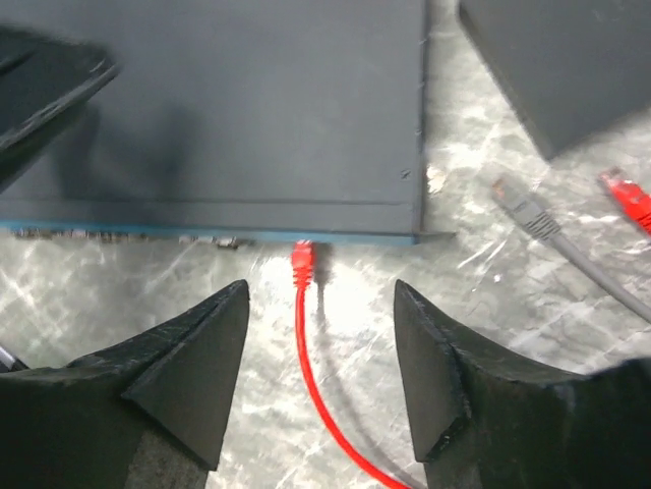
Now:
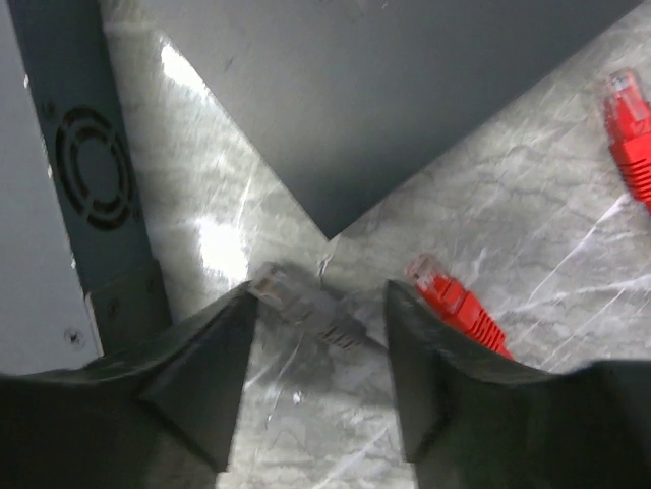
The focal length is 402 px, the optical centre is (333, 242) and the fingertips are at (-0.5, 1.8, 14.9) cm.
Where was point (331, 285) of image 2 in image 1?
[539, 199]
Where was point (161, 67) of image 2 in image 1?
[456, 57]
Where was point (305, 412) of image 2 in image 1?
[501, 290]
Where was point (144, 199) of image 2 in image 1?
[426, 130]
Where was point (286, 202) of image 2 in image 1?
[517, 141]
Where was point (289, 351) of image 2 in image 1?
[498, 242]
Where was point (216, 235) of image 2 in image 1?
[466, 157]
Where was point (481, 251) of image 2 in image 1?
out of view
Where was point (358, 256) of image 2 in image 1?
[561, 182]
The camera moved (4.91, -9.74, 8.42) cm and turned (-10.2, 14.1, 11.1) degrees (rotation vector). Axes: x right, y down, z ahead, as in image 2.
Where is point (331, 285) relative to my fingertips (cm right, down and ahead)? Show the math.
In image 1: (539, 199)
Lens distortion: small
With the camera's turn undone = (539, 199) rotated by (10.2, -14.1, -11.1) degrees = (414, 103)
Parallax in y = 103 - 285 = -182 px
Pixels from centre = 103 - 242 = -139 px
Depth = (focal length × move down - pixels from centre × move ahead) / parallax = (402 × (-9.74) - (-139) × 8.42) / (-182) = (-3915.48 - (-1170.38)) / (-182) = -2745.1 / (-182) = 15.1 cm
Right of the camera = (x - centre x) × depth / focal length = (331 - 333) × 15.1 / 402 = -0.1 cm
Down from the camera = (y - centre y) × depth / focal length = (285 - 242) × 15.1 / 402 = 1.6 cm
From the fingertips = (right, down, depth) - fingertips = (-0.1, 1.6, 15.1) - (-0.5, 1.8, 14.9) = (0.4, -0.2, 0.2) cm
Is that point where the fingertips would close? yes
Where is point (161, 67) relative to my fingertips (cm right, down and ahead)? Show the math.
In image 1: (456, 57)
Lens distortion: small
With the camera's turn undone = (456, 57) rotated by (10.2, -14.1, -11.1) degrees = (314, -43)
Parallax in x = 314 - 161 = 153 px
Pixels from centre = 314 - 333 = -19 px
Depth = (focal length × move right - pixels from centre × move ahead) / parallax = (402 × 4.91 - (-19) × 8.42) / 153 = (1973.82 - (-159.98)) / 153 = 2133.8 / 153 = 13.9 cm
Right of the camera = (x - centre x) × depth / focal length = (161 - 333) × 13.9 / 402 = -5.9 cm
Down from the camera = (y - centre y) × depth / focal length = (67 - 242) × 13.9 / 402 = -6.1 cm
From the fingertips = (right, down, depth) - fingertips = (-5.9, -6.1, 13.9) - (-0.5, 1.8, 14.9) = (-5.4, -7.9, -1.0) cm
Is that point where the fingertips would close? no
